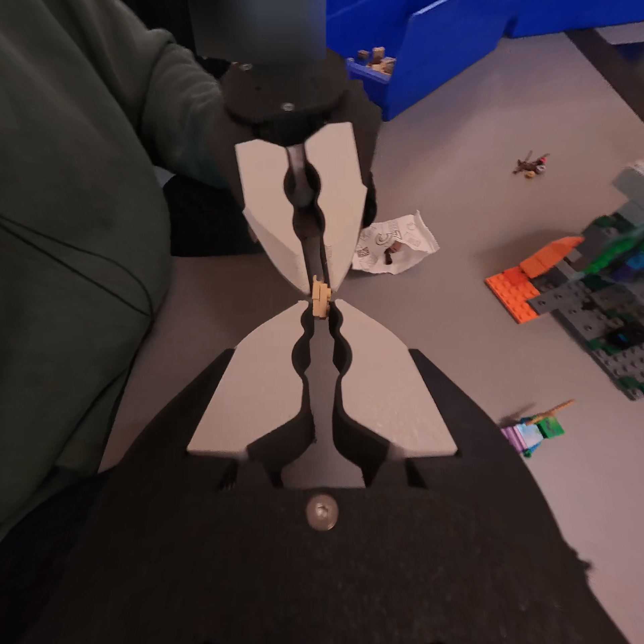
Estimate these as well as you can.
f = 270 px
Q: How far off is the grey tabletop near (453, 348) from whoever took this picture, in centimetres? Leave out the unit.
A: 22.2
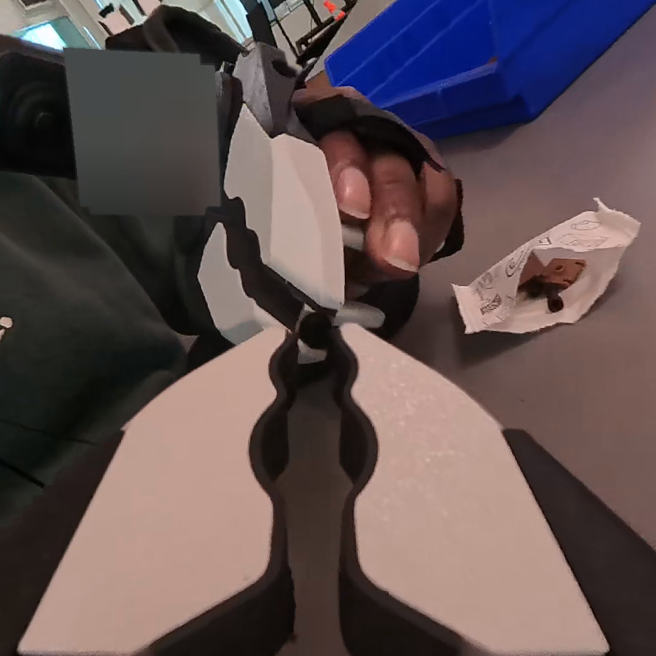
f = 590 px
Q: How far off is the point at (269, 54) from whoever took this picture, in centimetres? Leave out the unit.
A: 19.6
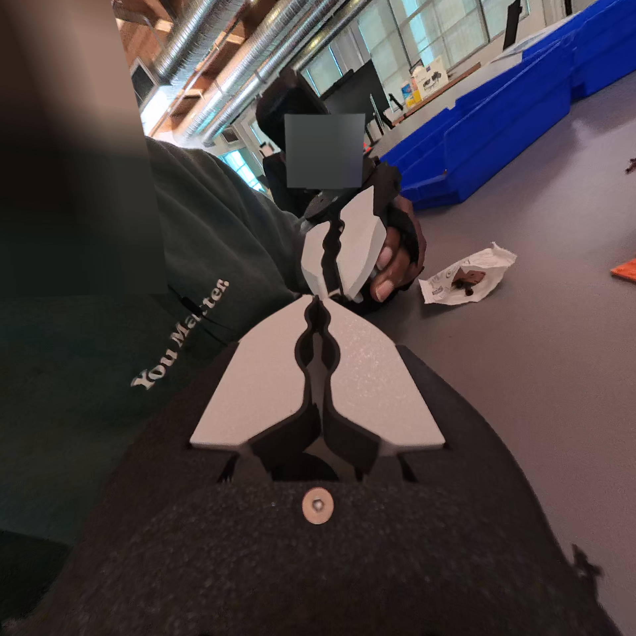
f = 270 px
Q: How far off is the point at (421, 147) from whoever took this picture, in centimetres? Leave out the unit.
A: 56.9
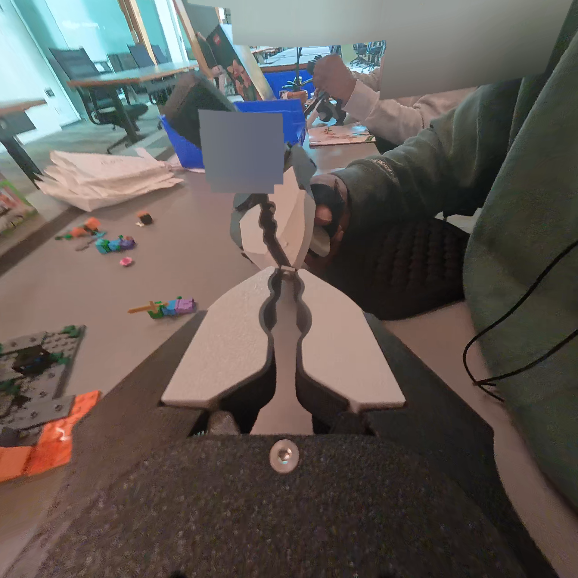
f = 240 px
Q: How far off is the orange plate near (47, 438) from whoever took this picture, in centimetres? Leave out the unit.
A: 17.2
